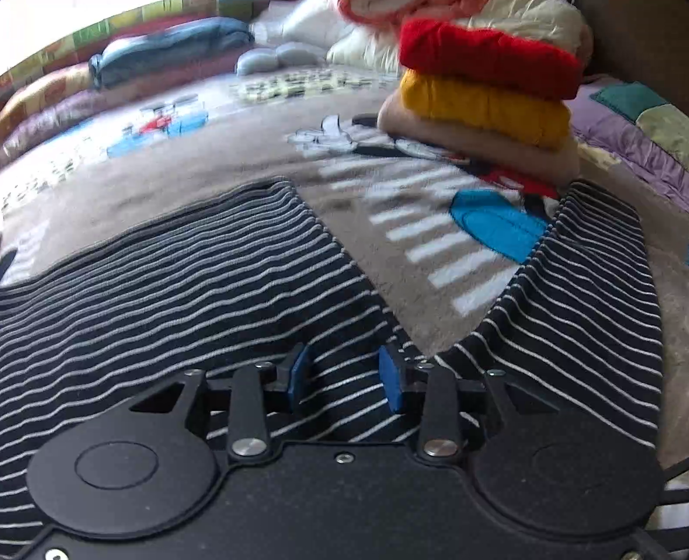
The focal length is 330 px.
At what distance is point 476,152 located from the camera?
0.986 feet

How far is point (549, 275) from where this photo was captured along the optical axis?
0.582 ft

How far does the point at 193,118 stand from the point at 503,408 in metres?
0.566

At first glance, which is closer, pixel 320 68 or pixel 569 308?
pixel 569 308

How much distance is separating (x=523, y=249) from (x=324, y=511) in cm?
20.9

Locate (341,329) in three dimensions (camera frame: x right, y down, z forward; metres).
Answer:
(-0.002, 0.024, 0.153)

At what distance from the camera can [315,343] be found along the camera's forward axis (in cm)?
14.8

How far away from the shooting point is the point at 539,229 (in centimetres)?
21.8

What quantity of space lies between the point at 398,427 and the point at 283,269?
4.19 inches

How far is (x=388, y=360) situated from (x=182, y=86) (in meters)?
1.028

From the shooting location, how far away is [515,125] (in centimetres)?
26.1

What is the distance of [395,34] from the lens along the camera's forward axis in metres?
0.591

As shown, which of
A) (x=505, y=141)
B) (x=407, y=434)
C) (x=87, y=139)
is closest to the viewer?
(x=407, y=434)

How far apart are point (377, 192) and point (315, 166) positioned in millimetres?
73

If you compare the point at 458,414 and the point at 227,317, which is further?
the point at 227,317

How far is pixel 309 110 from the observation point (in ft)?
1.381

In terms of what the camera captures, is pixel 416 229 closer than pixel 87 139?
Yes

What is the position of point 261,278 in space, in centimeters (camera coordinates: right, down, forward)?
(-4.6, -0.1, 17.7)

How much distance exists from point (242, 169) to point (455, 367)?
0.257 m

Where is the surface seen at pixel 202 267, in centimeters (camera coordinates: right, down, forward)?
(-8.7, -0.7, 18.4)

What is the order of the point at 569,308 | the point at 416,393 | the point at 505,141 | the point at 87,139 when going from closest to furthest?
1. the point at 416,393
2. the point at 569,308
3. the point at 505,141
4. the point at 87,139

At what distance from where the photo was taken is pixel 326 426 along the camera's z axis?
0.120 meters

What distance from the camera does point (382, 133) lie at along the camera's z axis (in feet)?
1.124
